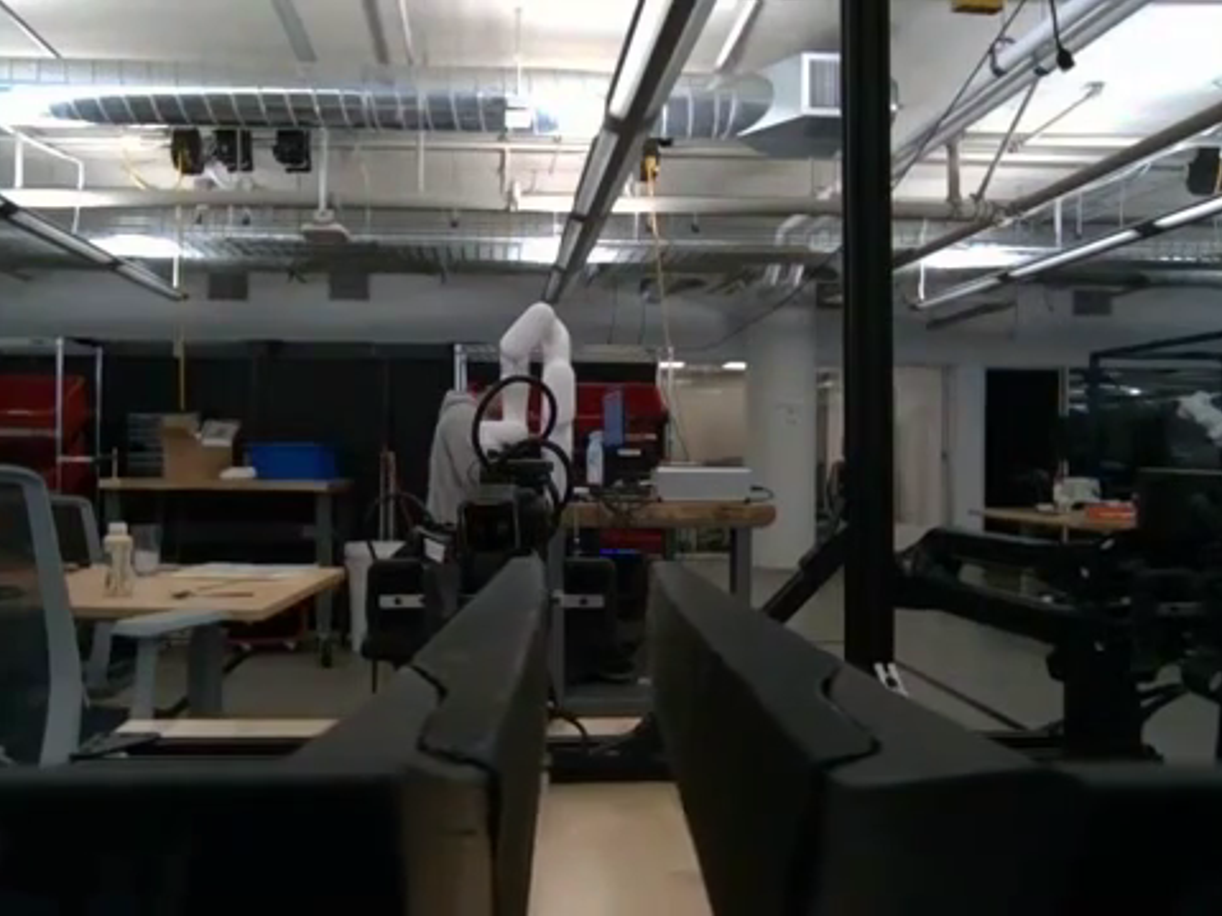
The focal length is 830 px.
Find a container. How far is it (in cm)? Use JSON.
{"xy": [289, 460], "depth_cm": 419.1}
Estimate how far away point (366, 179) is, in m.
4.42
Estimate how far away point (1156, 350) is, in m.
4.59
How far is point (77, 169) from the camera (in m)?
4.34
